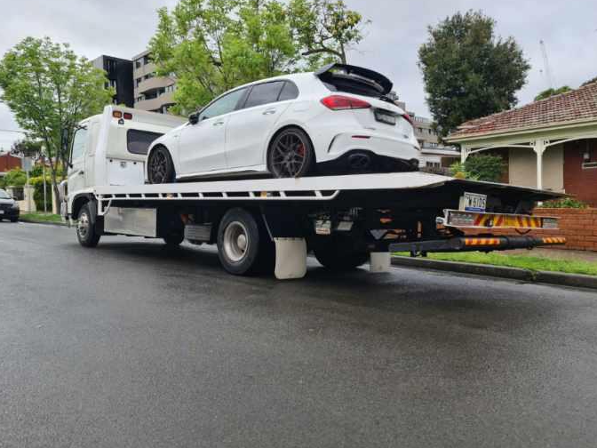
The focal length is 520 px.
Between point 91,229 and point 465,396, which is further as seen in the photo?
point 91,229

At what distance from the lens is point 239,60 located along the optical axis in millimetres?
17038

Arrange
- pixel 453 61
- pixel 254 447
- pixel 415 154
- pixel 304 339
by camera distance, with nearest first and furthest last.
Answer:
pixel 254 447, pixel 304 339, pixel 415 154, pixel 453 61

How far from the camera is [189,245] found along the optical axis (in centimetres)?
1208

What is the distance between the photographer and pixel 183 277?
7.16 meters

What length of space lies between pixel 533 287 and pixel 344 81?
11.8 feet

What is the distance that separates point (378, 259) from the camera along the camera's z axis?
7.50 meters

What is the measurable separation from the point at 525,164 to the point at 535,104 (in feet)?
9.42

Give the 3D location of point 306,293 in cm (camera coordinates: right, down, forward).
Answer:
(10, 82, 613)

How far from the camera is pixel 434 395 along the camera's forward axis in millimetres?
3094

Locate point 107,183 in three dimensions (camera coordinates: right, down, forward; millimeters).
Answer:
(-3780, -799, 10178)

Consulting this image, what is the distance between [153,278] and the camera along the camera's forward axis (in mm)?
7070

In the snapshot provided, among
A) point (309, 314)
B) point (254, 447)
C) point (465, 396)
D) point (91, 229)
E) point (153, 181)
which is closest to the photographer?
point (254, 447)

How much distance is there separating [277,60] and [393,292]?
13699 millimetres

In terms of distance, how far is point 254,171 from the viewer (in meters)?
6.82

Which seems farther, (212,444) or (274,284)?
(274,284)

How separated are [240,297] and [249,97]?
290 centimetres

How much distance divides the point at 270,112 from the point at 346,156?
1295mm

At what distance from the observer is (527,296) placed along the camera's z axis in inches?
241

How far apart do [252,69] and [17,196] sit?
85.4 ft

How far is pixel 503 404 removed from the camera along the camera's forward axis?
2.97 m

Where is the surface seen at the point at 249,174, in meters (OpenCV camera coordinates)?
(-0.67, -0.67, 7.01)

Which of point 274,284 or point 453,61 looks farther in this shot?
point 453,61
